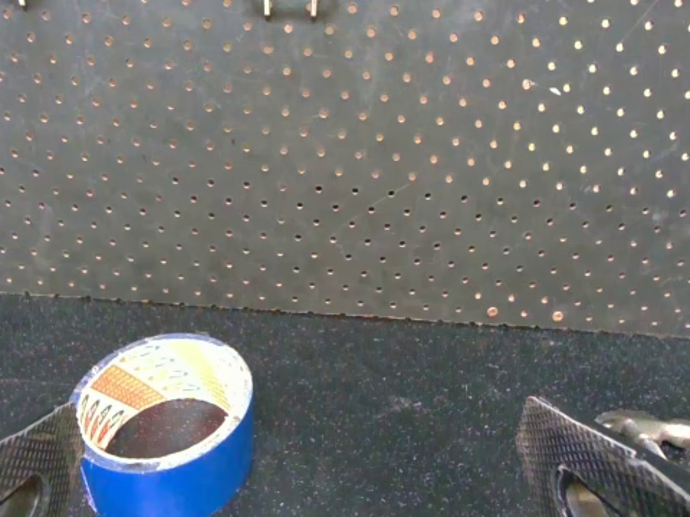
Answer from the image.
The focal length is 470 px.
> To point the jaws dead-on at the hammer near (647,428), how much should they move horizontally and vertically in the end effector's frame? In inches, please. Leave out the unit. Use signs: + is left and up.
-8.0, -5.6
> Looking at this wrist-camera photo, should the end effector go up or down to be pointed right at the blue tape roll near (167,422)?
down
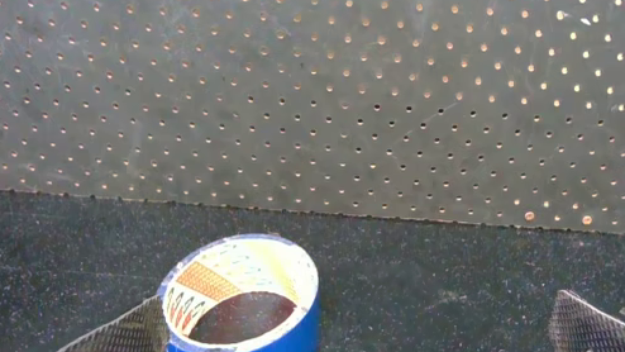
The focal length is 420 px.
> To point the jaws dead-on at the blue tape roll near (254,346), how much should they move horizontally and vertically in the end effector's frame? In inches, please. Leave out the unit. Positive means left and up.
2.1, -3.8
